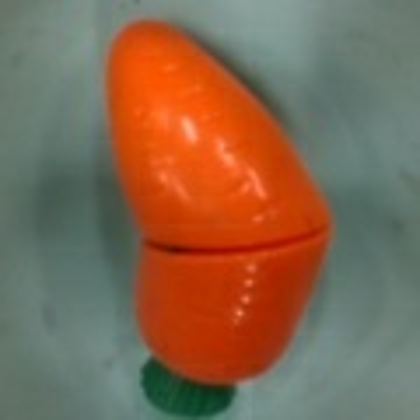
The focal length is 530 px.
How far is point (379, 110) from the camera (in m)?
0.114
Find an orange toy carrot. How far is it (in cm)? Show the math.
Pixel: (232, 222)
Endpoints: (203, 53), (247, 375)
Apparent size = √((247 − 203)² + (375 − 53)²) = 325 px
True size ≈ 5.9 cm
Depth = focal length × true size ÷ apparent size = 530 × 5.9 ÷ 325 = 9.6 cm
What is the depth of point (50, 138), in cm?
10.9
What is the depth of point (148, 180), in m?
0.092
